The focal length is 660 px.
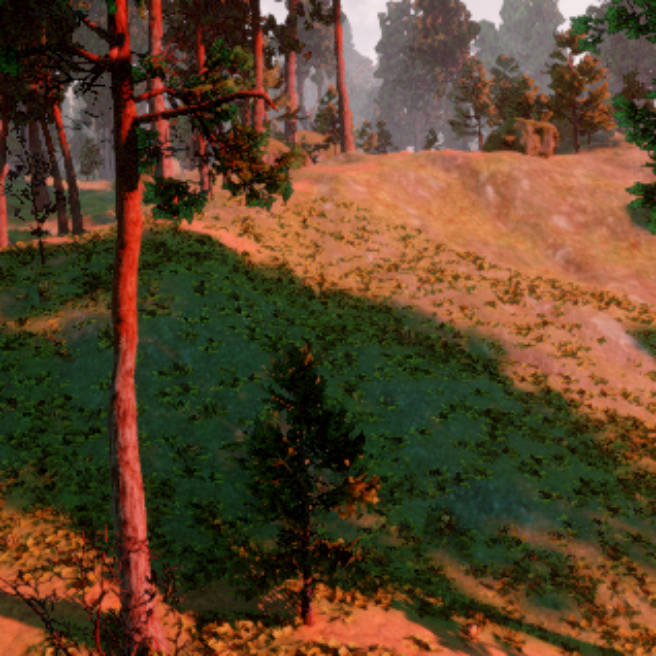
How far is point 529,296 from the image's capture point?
34.6m

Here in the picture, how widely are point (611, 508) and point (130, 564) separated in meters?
16.4

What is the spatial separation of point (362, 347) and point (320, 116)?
49005 mm

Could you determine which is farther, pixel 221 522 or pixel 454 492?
pixel 454 492

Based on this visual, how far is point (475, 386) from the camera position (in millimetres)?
27357

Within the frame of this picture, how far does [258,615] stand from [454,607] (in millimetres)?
5939

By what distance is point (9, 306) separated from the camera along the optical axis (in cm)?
2474

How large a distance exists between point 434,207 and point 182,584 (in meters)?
31.7

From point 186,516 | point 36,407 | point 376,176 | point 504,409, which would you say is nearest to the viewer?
point 186,516

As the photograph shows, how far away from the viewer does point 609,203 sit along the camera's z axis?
144 feet

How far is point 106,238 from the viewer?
32376mm

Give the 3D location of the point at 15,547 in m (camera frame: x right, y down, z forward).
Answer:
(-7.70, 5.33, 16.01)

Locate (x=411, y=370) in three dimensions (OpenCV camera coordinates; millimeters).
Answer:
(2955, 1406, 26981)

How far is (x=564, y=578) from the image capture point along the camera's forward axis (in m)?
21.2

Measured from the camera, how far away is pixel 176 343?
77.2 feet

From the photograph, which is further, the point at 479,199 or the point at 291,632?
the point at 479,199

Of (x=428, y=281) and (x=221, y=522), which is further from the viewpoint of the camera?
(x=428, y=281)

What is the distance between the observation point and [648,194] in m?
16.6

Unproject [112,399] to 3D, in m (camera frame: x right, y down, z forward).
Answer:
(-4.12, 1.32, 12.31)

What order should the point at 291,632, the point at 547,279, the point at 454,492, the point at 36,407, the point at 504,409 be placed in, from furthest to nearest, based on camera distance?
the point at 547,279 → the point at 504,409 → the point at 454,492 → the point at 36,407 → the point at 291,632

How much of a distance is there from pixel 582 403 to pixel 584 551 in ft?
26.6

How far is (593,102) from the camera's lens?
57322mm

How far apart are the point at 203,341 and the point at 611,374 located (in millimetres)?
17767
